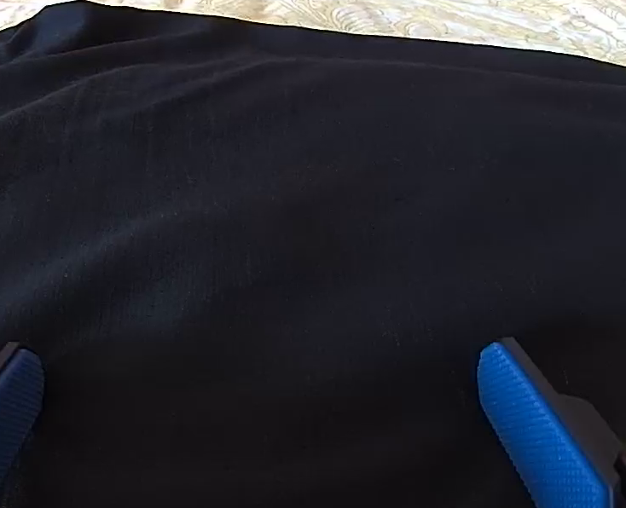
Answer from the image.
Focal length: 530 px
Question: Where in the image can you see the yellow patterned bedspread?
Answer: (436, 4)

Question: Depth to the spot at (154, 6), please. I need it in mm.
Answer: 273 mm

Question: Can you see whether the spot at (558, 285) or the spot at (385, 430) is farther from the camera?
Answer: The spot at (558, 285)

